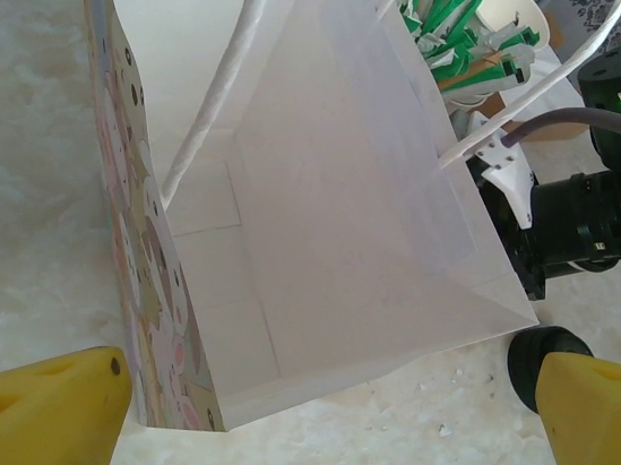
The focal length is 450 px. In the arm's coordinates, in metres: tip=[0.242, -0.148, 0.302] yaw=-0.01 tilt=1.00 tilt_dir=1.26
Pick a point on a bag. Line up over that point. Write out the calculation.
Bag: pixel (317, 257)
Going straight down, the gripper lands at: (166, 419)
Error right in the image ≈ 0.065 m
Error up in the image ≈ 0.095 m
Image right, in the arm's axes = (cos(yaw), sin(yaw)) = (cos(-0.01), sin(-0.01)) = (1.000, -0.010)
Image up, in the arm's axes = (-sin(yaw), cos(yaw)) = (0.010, 1.000)
Move = error right × image right + error up × image up = 0.065 × (1.000, -0.010) + 0.095 × (0.010, 1.000) = (0.066, 0.094) m
Target = tip + move = (0.242, -0.148) + (0.066, 0.094) = (0.308, -0.054) m
Length of the move = √(0.066² + 0.094²) = 0.115 m
Already lined up (within 0.02 m)? 0.115 ≥ 0.02, so no
